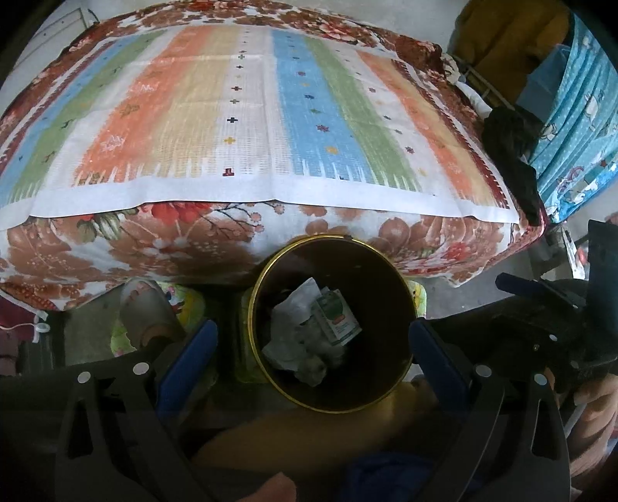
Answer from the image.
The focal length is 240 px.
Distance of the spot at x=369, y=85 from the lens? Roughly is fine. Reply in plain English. Its depth is about 20 inches.
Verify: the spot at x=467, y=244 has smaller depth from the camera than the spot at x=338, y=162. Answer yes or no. No.
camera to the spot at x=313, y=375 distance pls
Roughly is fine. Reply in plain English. 15 inches from the camera.
